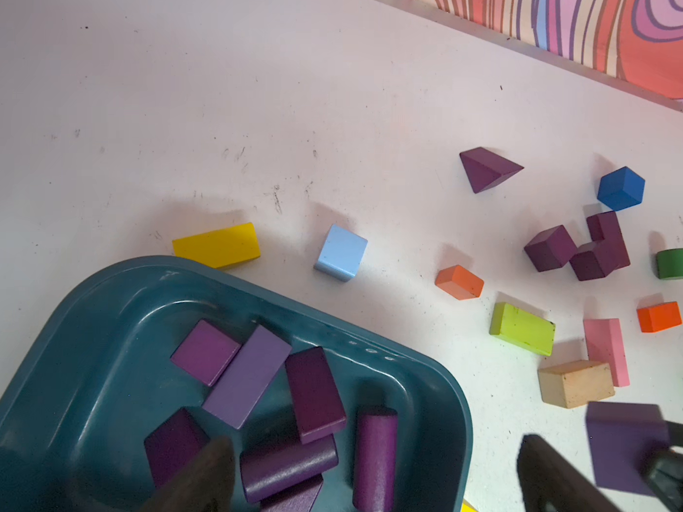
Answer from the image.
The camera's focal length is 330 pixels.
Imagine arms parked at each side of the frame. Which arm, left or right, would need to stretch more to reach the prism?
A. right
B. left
B
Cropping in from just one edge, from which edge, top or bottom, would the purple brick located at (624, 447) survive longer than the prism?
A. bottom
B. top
B
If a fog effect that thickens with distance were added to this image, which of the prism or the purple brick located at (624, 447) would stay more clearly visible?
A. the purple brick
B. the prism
A
